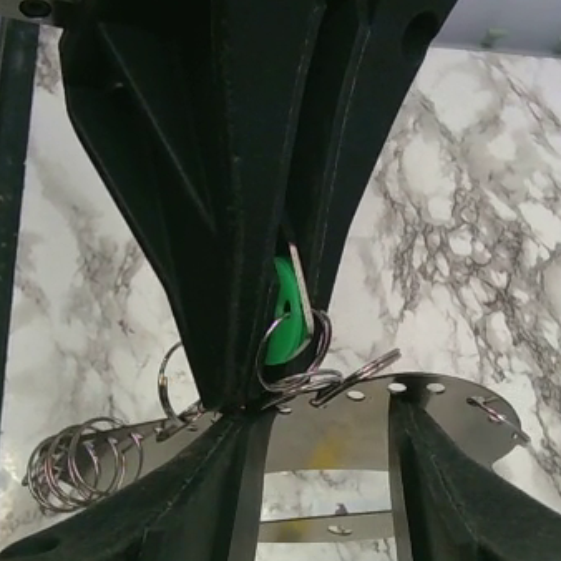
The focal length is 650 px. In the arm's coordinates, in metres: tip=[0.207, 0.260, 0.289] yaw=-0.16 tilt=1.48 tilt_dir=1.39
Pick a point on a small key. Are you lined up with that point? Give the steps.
Small key: at (286, 317)
Going straight down, the gripper lands at: (323, 420)
Error right in the image ≈ -0.013 m
Error up in the image ≈ 0.007 m
Image right, in the arm's axes = (cos(yaw), sin(yaw)) = (cos(-0.16), sin(-0.16)) = (0.987, -0.159)
Image up, in the arm's axes = (-sin(yaw), cos(yaw)) = (0.159, 0.987)
Move = error right · image right + error up · image up = -0.013 · (0.987, -0.159) + 0.007 · (0.159, 0.987) = (-0.012, 0.009) m
Goal = tip + move = (0.207, 0.260) + (-0.012, 0.009) = (0.195, 0.269) m
Length of the move = √((-0.012)² + 0.009²) = 0.015 m
Lined up (within 0.02 m)? 0.015 < 0.02, so yes
